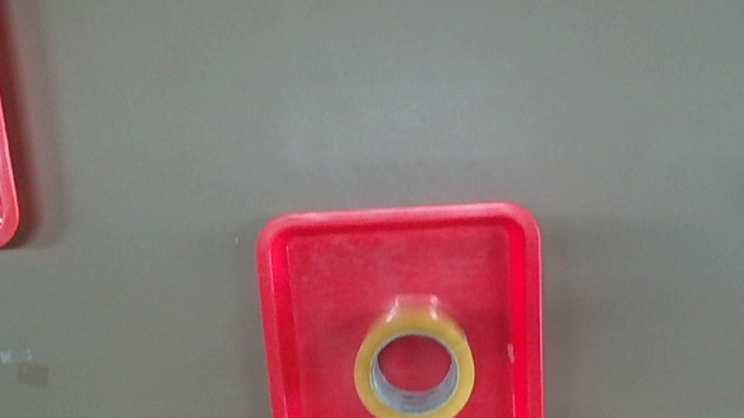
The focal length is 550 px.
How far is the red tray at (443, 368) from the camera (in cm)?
53.8
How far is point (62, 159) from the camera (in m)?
0.523
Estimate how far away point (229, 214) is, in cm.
53.1
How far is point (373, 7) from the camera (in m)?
0.499
